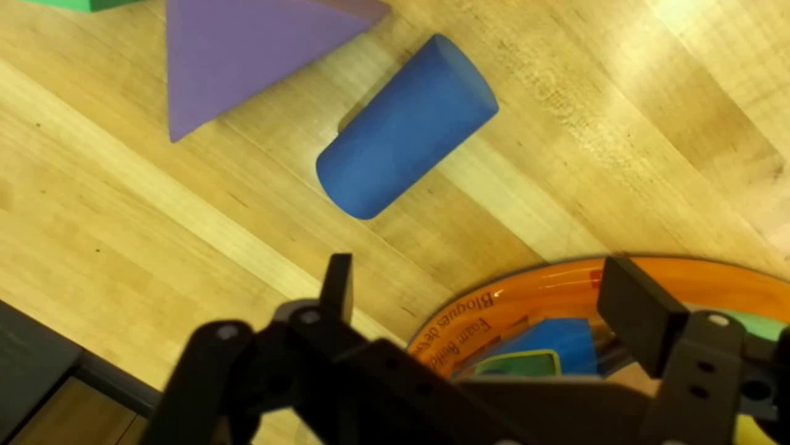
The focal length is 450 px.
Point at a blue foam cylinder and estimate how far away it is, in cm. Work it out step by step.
Position in the image: (408, 130)
Opposite edges: (327, 195), (474, 66)
Apparent size = sqrt((474 - 327)^2 + (195 - 66)^2) = 196 px
Actual size ≈ 8.1 cm
Depth = focal length * actual size / apparent size = 450 * 8.1 / 196 = 18.6 cm
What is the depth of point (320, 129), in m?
0.220
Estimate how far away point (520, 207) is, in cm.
22.5
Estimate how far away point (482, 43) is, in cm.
18.7
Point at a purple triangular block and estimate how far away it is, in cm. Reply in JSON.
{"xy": [247, 55], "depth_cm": 16.9}
